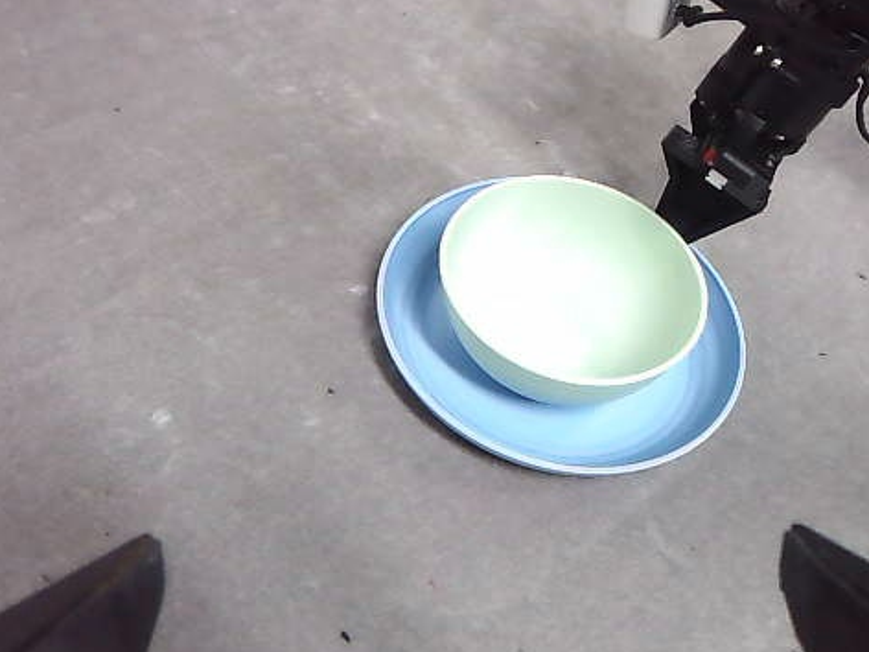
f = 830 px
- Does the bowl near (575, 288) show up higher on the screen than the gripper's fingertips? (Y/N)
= Y
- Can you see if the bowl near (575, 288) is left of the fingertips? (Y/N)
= N
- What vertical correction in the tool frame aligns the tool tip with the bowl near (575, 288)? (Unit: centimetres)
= down by 6.4
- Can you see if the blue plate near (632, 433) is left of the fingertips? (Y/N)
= N
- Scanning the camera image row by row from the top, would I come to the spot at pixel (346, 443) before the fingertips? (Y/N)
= Y
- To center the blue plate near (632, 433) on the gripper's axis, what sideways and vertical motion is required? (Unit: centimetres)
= right by 7.9; down by 11.7
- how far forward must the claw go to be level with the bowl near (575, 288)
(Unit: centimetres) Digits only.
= 36.5
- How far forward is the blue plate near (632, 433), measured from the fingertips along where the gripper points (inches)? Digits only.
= 11.1
